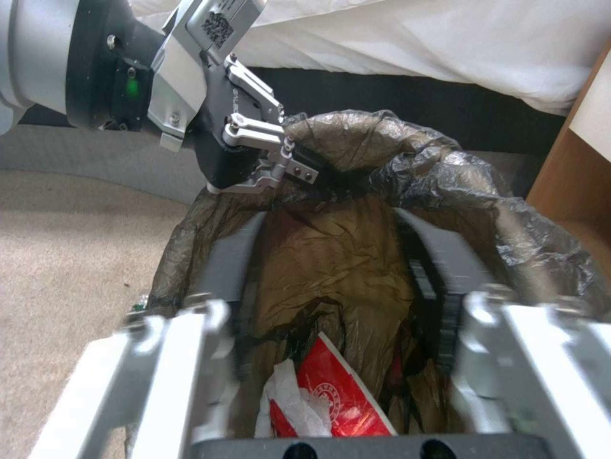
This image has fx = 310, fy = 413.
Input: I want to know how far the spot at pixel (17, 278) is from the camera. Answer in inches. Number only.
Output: 24.6
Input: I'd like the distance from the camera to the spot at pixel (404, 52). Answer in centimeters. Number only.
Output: 52.9
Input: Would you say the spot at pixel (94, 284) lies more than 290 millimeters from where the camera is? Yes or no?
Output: Yes
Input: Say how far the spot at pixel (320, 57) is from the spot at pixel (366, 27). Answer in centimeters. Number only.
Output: 8.4
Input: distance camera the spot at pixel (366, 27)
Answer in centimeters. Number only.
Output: 49.7
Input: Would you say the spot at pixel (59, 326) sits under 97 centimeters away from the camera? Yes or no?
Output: Yes
